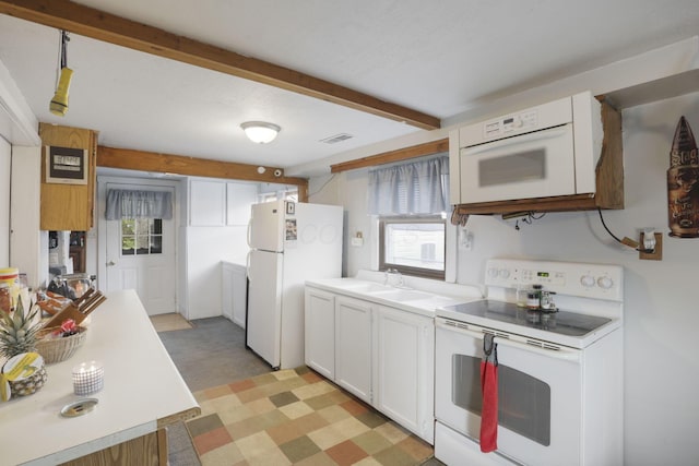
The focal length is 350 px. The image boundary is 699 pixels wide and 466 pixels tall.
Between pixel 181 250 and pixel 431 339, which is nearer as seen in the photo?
pixel 431 339

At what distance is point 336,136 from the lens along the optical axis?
3023mm

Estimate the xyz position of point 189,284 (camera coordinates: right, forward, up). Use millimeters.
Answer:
(-2340, 5152, -751)

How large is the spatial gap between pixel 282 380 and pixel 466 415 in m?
1.77

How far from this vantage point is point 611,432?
1701 millimetres

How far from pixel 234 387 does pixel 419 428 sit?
5.25 ft

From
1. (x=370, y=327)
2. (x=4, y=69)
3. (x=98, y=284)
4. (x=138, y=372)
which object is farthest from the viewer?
(x=98, y=284)

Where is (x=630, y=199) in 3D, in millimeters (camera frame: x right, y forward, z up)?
(1432, 1794, 172)

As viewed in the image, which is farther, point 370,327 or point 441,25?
point 370,327

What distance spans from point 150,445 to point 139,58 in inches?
63.6

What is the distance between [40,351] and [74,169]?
5.73ft

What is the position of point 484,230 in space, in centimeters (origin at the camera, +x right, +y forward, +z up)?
(94, 245, 2)

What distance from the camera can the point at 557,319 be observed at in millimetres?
1816

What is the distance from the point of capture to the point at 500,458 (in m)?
1.76

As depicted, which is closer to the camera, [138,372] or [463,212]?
[138,372]

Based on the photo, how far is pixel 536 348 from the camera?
1597 millimetres

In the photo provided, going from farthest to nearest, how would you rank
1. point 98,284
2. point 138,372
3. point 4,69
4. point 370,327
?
point 98,284 → point 370,327 → point 4,69 → point 138,372

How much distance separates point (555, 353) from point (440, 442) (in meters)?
0.94

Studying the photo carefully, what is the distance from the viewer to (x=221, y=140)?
3.08 meters

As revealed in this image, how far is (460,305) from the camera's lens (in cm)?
213

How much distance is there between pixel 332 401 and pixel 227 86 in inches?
92.3

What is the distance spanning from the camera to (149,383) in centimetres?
117

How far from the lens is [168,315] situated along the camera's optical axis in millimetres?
5406
